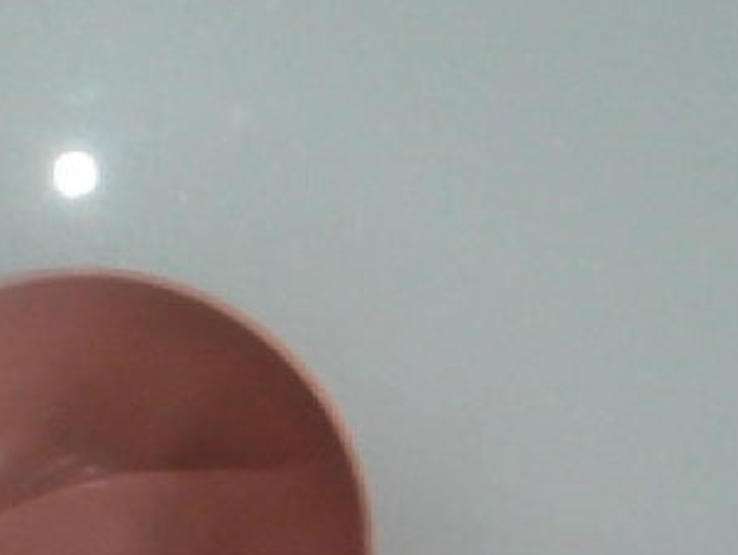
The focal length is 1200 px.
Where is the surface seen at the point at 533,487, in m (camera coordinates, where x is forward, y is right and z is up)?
(0.343, 0.046, -0.059)

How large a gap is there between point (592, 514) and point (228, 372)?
0.11m

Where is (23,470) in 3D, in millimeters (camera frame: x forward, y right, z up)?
(311, -92, -51)

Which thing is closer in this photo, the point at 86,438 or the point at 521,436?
the point at 86,438

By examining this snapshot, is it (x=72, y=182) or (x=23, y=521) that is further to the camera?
(x=72, y=182)

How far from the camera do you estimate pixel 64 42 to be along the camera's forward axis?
1.295 feet

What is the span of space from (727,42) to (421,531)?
0.20 m

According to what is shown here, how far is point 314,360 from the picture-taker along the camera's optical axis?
1.157ft

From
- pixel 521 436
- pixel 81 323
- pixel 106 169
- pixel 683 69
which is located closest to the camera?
pixel 81 323

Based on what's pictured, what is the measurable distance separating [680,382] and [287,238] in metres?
0.12

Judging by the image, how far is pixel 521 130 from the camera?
39.5 centimetres

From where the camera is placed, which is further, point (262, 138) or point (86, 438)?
point (262, 138)

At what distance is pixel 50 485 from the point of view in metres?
0.31

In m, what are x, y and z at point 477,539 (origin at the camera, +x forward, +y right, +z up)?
(0.335, 0.030, -0.072)

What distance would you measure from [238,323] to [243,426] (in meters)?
0.04

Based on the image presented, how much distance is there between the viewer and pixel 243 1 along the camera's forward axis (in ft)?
1.34

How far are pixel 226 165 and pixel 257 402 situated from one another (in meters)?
0.10

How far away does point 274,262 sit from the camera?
36.5 cm

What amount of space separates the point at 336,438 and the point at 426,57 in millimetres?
167

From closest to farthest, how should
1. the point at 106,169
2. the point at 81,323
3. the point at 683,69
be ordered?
the point at 81,323
the point at 106,169
the point at 683,69

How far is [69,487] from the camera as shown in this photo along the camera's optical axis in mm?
314

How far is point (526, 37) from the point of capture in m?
0.41

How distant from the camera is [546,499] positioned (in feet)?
1.12
